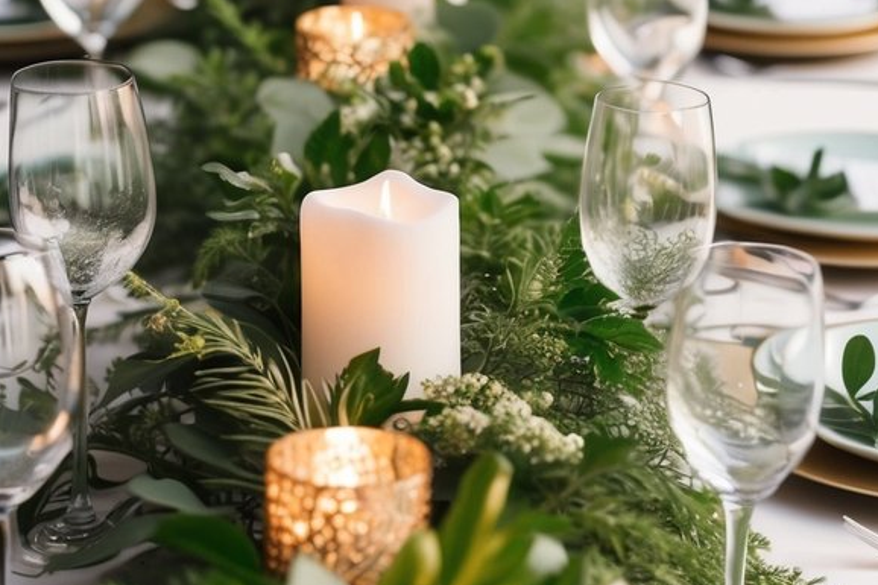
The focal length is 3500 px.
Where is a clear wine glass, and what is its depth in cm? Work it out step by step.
Location: (78, 211)
Edges: (78, 60), (78, 543)
Apparent size = 543 - 60 = 483 px
True size ≈ 22.5 cm
Depth = focal length · true size / apparent size = 3500 · 22.5 / 483 = 163.0 cm
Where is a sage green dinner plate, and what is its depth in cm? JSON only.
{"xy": [857, 218], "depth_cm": 194.2}
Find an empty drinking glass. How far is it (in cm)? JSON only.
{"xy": [745, 379], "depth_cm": 147.8}
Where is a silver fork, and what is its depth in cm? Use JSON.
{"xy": [802, 78], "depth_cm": 221.3}
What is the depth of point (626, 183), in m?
1.623
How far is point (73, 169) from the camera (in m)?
1.620
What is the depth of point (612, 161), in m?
1.622
